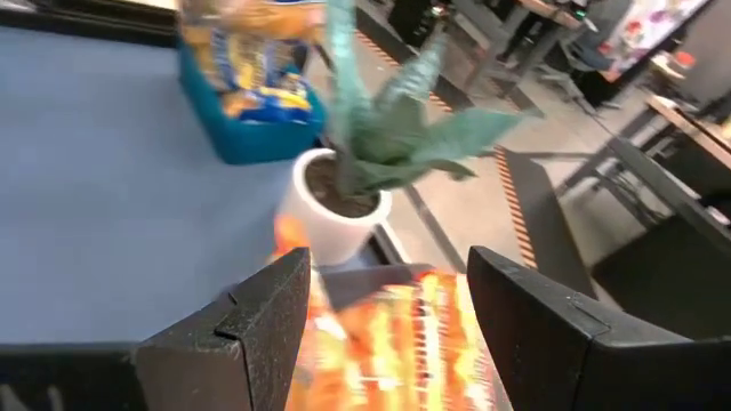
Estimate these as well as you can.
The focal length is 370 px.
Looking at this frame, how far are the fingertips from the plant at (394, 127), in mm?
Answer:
163 mm
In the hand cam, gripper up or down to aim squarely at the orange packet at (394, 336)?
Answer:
down
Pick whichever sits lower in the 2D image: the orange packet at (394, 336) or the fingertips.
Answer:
the orange packet at (394, 336)
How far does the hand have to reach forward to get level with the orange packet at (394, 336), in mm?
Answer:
83 mm
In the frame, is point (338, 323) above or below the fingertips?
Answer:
below
